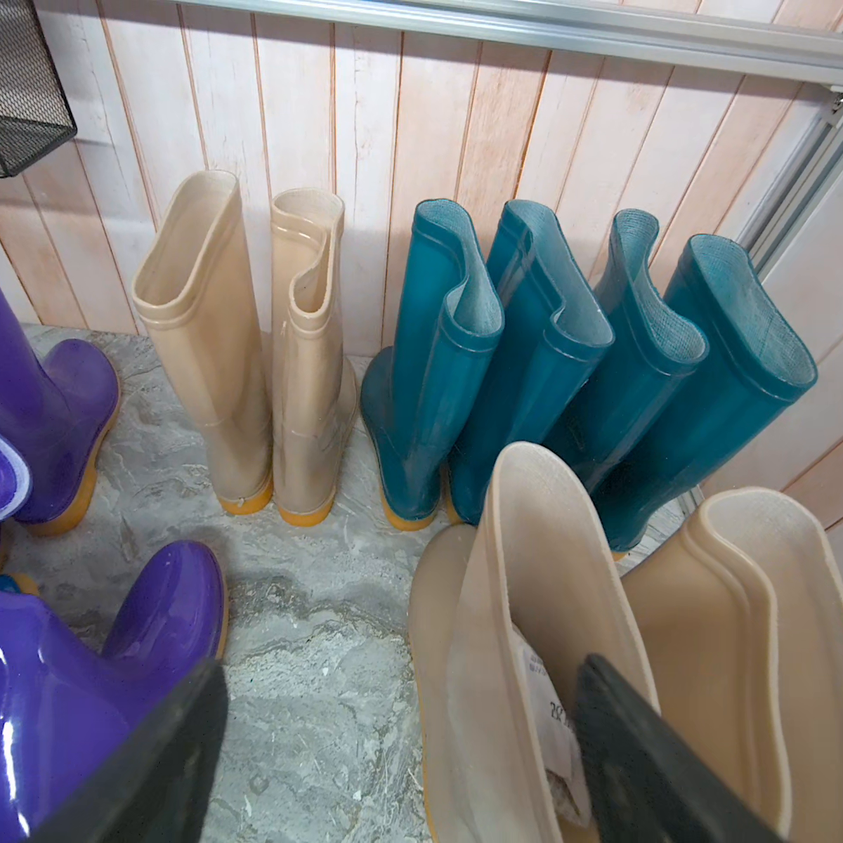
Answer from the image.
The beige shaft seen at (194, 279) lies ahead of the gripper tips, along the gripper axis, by 238 millimeters.
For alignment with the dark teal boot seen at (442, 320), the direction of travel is right.
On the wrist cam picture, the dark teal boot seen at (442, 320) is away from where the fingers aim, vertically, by 1 millimeter up.
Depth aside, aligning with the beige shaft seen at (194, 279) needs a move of 134 millimeters left and 27 millimeters up.
